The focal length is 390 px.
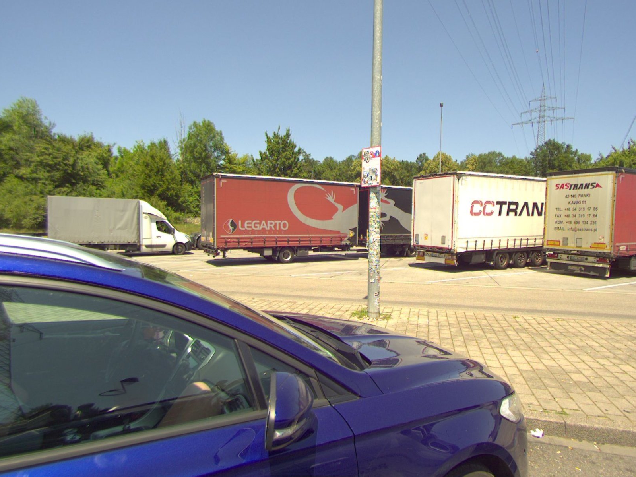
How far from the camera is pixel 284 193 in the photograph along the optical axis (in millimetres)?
18918

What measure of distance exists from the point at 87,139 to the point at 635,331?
50920 mm

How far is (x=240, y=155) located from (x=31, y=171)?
19709mm

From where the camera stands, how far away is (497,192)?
17.0 m

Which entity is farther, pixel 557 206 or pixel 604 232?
pixel 557 206

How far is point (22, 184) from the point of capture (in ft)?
116

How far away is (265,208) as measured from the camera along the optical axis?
60.9 ft

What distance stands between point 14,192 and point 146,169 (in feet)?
37.0

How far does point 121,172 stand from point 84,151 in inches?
232

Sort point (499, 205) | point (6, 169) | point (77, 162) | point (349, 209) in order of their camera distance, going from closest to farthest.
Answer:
point (499, 205) < point (349, 209) < point (77, 162) < point (6, 169)

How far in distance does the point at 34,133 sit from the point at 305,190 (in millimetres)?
43292

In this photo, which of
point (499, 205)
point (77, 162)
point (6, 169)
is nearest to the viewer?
point (499, 205)

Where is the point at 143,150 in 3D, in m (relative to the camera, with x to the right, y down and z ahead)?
(-16.84, -8.18, 38.08)

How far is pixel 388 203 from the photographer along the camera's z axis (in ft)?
73.0

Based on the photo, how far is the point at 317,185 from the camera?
19.9m

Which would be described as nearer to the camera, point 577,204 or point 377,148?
point 377,148

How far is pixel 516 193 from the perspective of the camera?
17.7 m

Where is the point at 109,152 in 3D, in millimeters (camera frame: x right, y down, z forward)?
(-24954, -9879, 47199)

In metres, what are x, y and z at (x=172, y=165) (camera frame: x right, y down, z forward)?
(-13.94, -6.71, 37.65)

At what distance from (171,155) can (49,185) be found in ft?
44.1

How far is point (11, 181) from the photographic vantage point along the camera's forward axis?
36307 mm

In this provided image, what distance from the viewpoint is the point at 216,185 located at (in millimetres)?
17357

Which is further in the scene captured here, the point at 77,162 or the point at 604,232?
the point at 77,162
